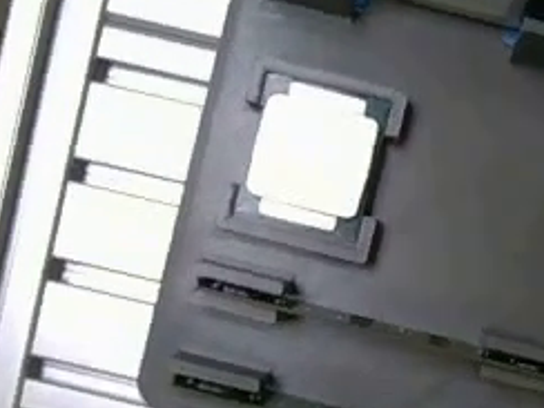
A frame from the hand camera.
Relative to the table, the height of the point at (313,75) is 0.8 in.
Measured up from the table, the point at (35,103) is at 0.0 in.
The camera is 13.4 in above the table.
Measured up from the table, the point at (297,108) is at 0.9 in.
